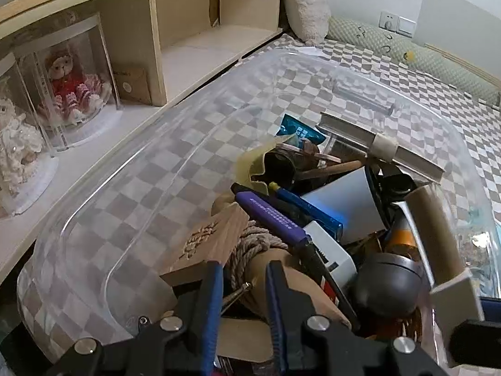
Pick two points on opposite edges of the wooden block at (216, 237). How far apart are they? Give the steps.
Real span ~ 8.3 cm
Opposite edges: (172, 286), (242, 209)
Span in pixels = sqrt((242 - 172)**2 + (286 - 209)**2) = 104 px
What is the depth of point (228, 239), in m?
0.201
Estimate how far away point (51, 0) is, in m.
0.215
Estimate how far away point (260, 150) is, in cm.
28.6
